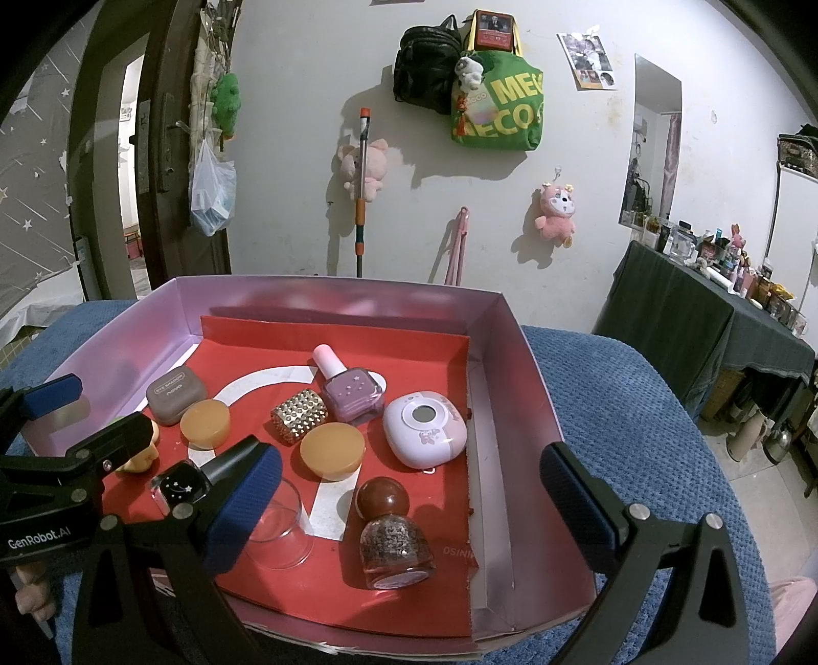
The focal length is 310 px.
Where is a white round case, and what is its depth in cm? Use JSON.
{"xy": [424, 428], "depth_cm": 17.3}
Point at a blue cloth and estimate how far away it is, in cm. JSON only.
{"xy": [623, 421], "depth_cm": 22.1}
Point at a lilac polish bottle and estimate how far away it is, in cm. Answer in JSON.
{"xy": [350, 393], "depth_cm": 20.4}
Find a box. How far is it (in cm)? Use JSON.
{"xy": [532, 582], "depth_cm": 10.3}
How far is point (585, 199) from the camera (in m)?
1.029
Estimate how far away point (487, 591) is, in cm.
11.6
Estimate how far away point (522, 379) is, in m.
0.168
